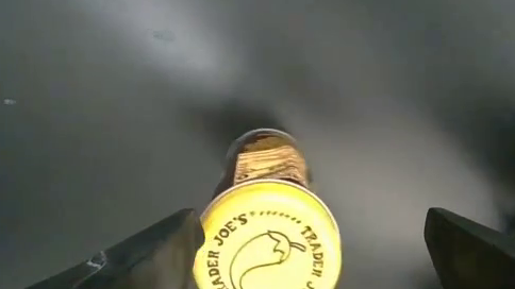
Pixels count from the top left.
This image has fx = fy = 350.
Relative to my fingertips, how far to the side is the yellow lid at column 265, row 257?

1.7 cm to the left

